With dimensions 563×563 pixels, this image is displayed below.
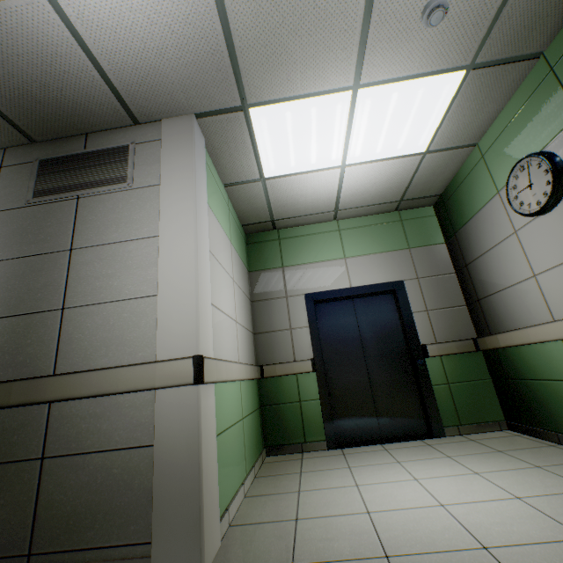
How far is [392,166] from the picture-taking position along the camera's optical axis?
356 cm

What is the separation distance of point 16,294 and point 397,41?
139 inches

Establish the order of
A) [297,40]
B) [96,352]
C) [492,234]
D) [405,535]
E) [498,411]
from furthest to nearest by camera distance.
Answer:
[498,411], [492,234], [297,40], [96,352], [405,535]

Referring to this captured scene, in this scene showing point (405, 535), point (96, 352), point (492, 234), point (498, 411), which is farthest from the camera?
point (498, 411)

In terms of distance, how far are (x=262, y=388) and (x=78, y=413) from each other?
2459 mm

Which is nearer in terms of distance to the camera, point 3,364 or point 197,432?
point 197,432

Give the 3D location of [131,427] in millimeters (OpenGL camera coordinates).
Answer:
(-955, -927, -1792)

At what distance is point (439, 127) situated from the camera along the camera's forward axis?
10.1ft

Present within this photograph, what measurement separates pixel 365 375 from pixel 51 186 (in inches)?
164

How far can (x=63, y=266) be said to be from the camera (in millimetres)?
2213

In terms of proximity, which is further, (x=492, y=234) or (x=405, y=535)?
(x=492, y=234)

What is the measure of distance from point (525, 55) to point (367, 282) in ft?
9.27

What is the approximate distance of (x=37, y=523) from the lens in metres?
1.67

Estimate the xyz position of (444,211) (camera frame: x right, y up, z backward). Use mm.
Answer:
(2470, 1059, -4262)

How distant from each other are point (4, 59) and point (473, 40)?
3.51m

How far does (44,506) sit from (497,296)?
453 cm

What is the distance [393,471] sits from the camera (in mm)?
2619

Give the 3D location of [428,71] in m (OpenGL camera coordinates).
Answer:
(1.28, 1.82, -2.44)

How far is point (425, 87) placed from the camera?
2.58m

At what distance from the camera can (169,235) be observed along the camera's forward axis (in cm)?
218

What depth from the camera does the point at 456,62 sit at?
2389mm

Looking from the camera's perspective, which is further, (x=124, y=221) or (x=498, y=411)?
(x=498, y=411)

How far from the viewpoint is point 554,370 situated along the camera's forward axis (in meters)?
2.75
